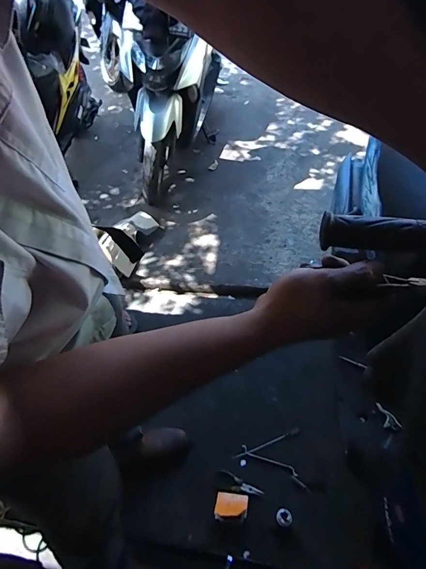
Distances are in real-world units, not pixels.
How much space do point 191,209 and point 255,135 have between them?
3.084ft

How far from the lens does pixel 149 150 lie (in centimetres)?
179.6

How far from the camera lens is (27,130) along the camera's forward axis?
24.3 cm

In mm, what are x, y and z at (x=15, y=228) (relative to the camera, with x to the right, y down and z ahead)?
(-149, -42, 270)

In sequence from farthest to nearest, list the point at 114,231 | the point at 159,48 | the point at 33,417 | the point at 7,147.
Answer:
the point at 159,48 > the point at 114,231 > the point at 33,417 > the point at 7,147

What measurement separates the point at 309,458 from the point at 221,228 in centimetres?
124.4

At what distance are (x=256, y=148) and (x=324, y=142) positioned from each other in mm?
464

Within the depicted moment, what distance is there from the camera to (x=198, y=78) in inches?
69.95

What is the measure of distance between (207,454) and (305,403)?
14.97 inches

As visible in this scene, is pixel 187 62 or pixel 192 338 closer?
pixel 192 338

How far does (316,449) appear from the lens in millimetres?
1160

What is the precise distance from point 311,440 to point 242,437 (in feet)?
0.76

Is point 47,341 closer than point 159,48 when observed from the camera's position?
Yes

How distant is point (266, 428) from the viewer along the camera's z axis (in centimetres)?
124.7

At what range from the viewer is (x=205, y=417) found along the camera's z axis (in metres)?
1.32

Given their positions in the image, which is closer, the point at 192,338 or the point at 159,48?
the point at 192,338

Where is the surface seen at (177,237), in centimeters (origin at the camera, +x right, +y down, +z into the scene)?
(-19.3, -26.0, 197.3)

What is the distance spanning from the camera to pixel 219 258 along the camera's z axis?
183.2 centimetres

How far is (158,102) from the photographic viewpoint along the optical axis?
1.81m

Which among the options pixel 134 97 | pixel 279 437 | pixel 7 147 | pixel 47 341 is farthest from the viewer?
pixel 134 97

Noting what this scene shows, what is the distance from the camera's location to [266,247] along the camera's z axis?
187.4 cm

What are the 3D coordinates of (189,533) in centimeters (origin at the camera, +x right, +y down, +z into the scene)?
(-6.9, 73.1, 105.3)

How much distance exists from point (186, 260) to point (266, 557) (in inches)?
49.92
